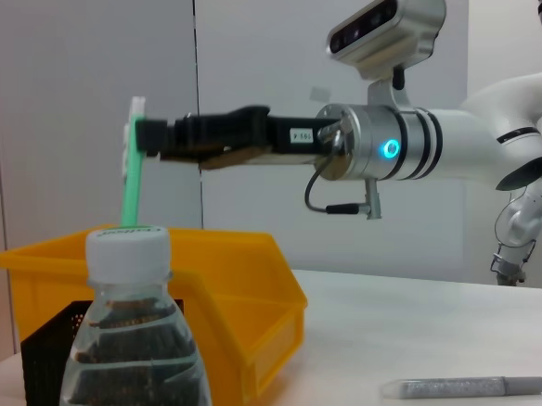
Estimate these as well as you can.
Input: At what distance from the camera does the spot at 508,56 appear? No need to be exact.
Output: 2356 millimetres
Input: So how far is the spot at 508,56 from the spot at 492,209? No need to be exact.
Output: 638 millimetres
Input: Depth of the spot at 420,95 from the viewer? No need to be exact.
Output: 807 millimetres
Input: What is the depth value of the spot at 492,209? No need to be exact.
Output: 2440 millimetres
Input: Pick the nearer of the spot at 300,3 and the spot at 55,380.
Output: the spot at 55,380
